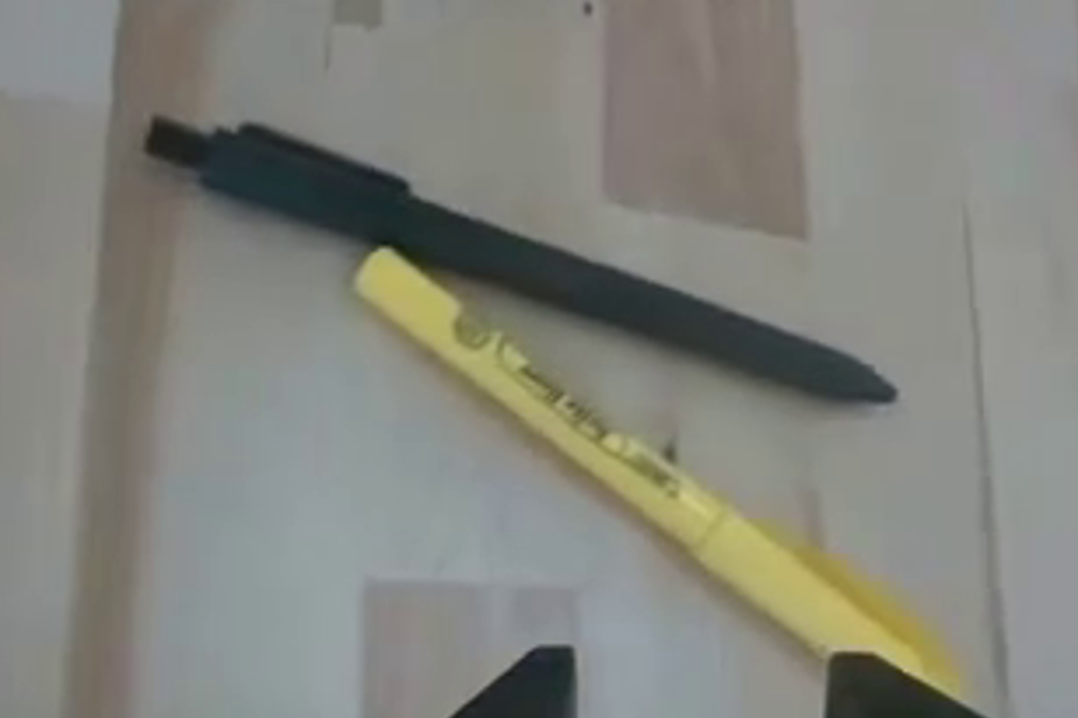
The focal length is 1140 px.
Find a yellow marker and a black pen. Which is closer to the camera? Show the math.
Yellow marker: at (799, 590), depth ~ 20.8 cm
Black pen: at (257, 162), depth ~ 18.5 cm
Compare the depths: 18.5 < 20.8
Closer: black pen
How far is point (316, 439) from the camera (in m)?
0.186
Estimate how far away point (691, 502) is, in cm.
20.3
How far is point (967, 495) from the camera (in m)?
0.240
